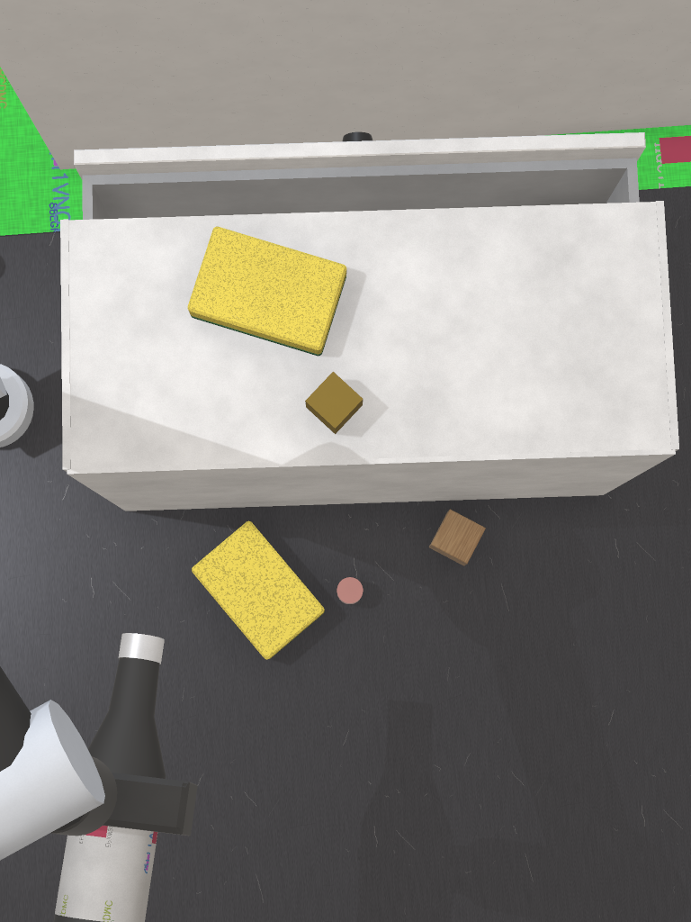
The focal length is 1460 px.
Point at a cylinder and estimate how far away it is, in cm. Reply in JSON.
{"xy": [349, 591], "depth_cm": 136.0}
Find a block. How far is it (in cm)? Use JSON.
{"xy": [334, 402], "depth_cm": 107.7}
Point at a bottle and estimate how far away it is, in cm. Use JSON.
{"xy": [125, 746], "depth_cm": 98.8}
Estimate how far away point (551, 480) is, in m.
1.258
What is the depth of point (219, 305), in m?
1.090
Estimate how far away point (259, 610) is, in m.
1.350
